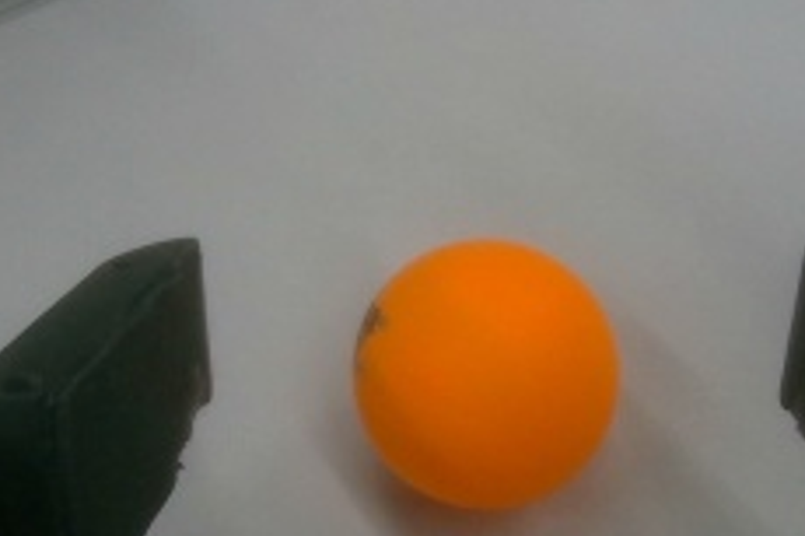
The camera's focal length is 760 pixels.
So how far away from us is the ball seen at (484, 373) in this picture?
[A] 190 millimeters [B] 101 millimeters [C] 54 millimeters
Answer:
B
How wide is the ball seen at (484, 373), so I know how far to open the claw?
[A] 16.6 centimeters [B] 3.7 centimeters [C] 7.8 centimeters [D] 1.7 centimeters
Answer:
B
